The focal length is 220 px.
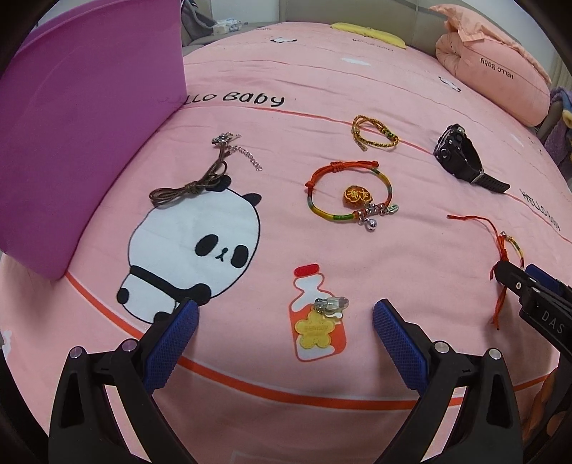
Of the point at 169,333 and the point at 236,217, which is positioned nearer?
the point at 169,333

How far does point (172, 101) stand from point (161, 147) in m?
0.090

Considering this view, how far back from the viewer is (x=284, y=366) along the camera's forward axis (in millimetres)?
97

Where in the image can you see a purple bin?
(78, 136)

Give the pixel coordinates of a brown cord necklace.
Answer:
(199, 181)

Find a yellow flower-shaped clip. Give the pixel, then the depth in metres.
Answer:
[317, 328], 0.107 metres

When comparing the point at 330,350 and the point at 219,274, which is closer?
the point at 330,350

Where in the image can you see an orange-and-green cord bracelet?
(343, 194)

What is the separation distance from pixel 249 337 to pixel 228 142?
0.540 ft

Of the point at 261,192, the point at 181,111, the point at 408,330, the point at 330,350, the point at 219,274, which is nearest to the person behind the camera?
the point at 408,330

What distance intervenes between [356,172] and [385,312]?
11.6 cm

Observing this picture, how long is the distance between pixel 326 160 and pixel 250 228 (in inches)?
3.49

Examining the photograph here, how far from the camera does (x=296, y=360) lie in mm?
99

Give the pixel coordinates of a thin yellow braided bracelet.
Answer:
(374, 133)

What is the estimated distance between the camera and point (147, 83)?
15.3 centimetres

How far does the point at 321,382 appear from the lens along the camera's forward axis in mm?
92

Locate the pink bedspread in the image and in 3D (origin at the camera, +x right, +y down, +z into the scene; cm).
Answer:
[411, 213], at (9.6, -1.9, 14.7)

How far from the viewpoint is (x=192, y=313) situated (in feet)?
0.332

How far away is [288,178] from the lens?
160 mm

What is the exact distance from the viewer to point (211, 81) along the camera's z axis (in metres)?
0.276

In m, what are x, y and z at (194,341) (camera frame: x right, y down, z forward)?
(-0.050, 0.056, 0.102)

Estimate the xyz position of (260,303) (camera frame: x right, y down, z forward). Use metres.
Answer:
(-0.014, 0.035, 0.114)

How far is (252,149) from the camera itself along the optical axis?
17.7 cm
